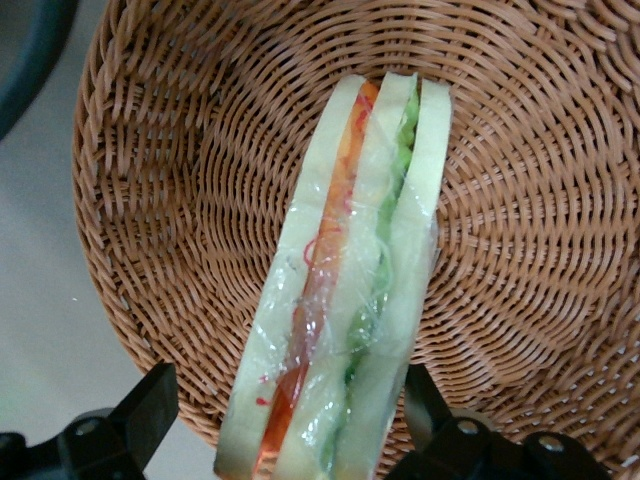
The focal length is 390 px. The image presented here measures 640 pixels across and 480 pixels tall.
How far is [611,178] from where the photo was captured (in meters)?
0.164

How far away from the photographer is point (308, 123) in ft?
0.611

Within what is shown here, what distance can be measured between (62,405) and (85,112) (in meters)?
0.270

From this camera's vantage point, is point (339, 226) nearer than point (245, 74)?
Yes

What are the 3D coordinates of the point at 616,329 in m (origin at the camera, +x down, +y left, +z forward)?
(0.038, -0.134, 0.175)

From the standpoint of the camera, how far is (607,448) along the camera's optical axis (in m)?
0.165

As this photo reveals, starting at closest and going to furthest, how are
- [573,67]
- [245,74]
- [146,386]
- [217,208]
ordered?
[146,386]
[573,67]
[245,74]
[217,208]

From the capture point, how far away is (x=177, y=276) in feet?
0.721

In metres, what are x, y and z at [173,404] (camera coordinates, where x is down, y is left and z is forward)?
(0.060, 0.057, 0.146)

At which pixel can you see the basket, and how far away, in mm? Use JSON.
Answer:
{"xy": [520, 199], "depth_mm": 173}

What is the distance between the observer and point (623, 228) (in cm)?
16.8

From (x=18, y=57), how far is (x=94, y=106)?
115 millimetres

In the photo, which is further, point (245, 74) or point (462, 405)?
point (462, 405)

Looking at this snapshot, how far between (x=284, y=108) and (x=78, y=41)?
13.2cm

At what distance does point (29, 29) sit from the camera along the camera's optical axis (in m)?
0.222

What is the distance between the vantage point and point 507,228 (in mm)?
178

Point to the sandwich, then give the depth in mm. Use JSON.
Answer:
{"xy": [346, 300], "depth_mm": 129}

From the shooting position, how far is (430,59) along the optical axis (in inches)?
6.51

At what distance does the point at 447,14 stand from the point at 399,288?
4.60 inches
